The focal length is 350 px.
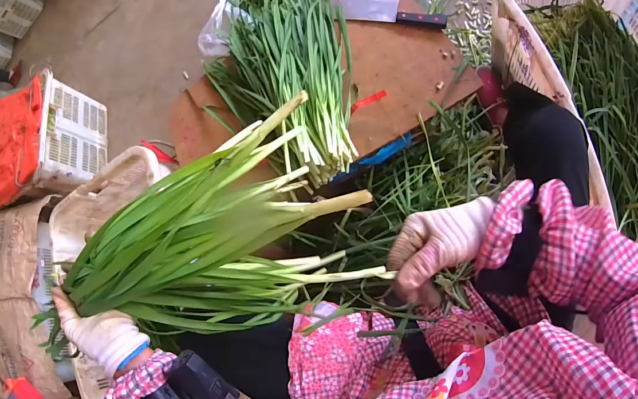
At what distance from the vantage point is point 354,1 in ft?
2.166

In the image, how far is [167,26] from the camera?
1.247m

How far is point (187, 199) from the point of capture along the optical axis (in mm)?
239

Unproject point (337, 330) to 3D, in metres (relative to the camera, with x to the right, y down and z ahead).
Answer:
(0.034, 0.200, 0.516)

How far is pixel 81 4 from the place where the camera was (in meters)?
1.654

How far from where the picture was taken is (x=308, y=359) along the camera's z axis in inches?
18.07

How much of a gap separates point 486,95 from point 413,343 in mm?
627

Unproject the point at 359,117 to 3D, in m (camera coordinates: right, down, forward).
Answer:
(0.074, -0.143, 0.611)

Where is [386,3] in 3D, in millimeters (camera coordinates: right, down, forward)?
(150, -387, 622)

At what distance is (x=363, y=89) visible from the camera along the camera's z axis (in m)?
0.622

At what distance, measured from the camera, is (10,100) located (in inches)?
39.98

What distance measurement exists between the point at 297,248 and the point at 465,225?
62.8cm

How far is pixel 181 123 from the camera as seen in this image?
2.452 feet

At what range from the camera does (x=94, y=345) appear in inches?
10.31

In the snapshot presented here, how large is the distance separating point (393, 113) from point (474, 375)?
0.442 meters
